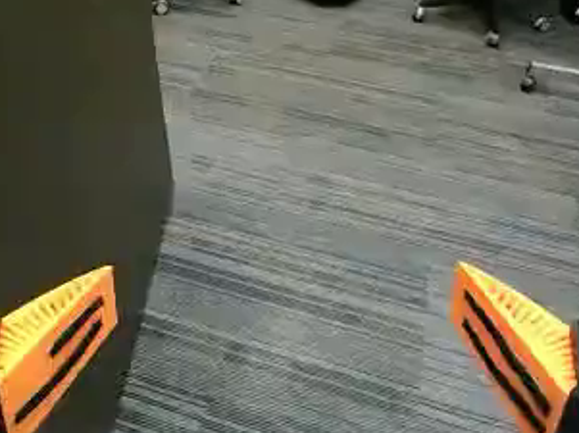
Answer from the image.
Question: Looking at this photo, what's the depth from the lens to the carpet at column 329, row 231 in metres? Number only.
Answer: 1.33

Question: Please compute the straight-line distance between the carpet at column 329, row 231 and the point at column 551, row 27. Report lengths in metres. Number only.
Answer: 1.81

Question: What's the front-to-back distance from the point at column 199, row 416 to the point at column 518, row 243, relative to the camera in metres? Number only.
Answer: 0.36

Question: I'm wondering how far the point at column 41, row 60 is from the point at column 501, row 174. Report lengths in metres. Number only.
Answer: 1.43

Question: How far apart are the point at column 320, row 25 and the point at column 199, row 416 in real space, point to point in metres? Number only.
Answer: 1.75

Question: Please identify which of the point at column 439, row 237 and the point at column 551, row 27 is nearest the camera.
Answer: point at column 439, row 237

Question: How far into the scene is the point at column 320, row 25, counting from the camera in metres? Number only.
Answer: 2.10

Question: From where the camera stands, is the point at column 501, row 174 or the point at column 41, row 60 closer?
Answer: point at column 41, row 60

